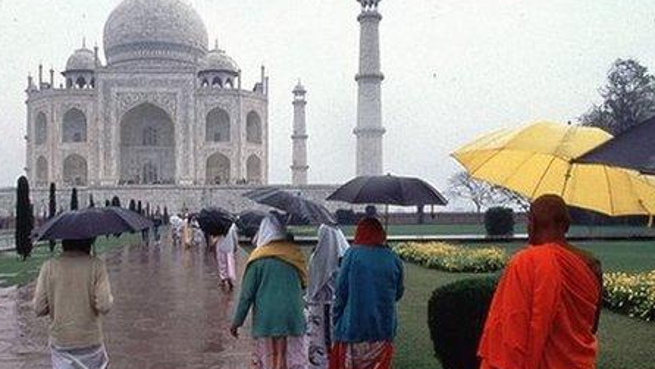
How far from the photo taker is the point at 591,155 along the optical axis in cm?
246

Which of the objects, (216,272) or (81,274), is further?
(216,272)

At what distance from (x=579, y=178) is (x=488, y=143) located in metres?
0.59

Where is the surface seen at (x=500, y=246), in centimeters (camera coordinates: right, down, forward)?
(550, 198, 2190)

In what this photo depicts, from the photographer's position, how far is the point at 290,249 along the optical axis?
443 centimetres

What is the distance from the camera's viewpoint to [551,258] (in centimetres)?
249

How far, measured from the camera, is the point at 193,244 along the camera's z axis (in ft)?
74.8

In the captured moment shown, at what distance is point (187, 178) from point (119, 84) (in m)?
8.32

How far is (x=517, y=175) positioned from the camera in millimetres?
3847

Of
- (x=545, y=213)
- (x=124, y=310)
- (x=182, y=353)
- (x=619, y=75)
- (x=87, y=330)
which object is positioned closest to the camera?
(x=545, y=213)

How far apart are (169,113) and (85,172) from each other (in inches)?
300

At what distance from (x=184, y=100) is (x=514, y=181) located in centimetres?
4470

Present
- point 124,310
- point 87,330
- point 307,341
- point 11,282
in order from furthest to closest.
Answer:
point 11,282 → point 124,310 → point 307,341 → point 87,330

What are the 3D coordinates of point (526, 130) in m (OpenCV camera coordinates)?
(1.05, -0.29, 3.64)

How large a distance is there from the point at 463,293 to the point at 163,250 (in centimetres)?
1677

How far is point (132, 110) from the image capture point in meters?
48.3

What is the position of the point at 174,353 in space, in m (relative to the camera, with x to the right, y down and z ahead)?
(-1.52, 1.67, 6.50)

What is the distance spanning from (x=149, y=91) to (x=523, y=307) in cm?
4648

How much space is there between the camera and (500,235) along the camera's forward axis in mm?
24711

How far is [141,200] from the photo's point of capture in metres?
40.9

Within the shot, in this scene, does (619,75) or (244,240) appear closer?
(244,240)

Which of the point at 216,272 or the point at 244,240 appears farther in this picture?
the point at 244,240

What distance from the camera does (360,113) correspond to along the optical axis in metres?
42.2
